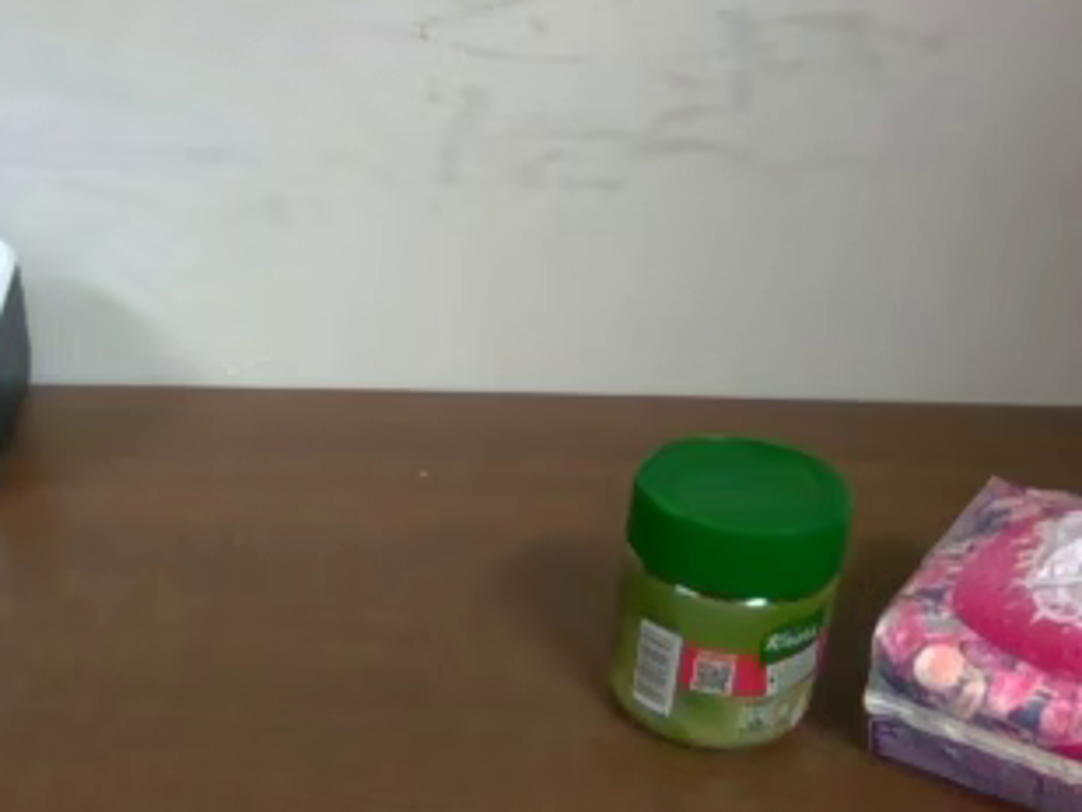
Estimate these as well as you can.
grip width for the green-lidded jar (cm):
6.0
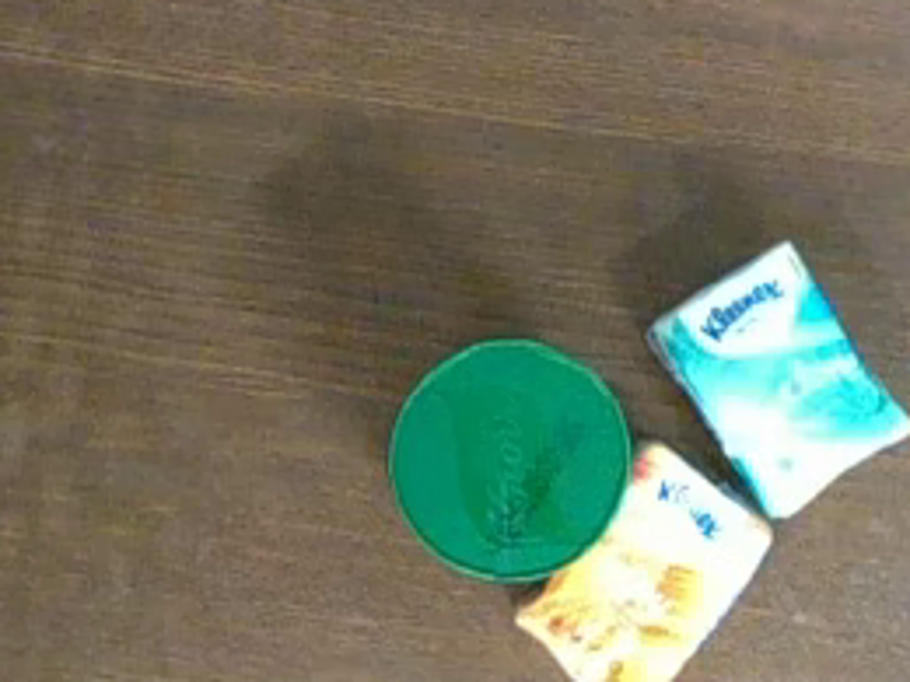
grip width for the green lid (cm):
6.5
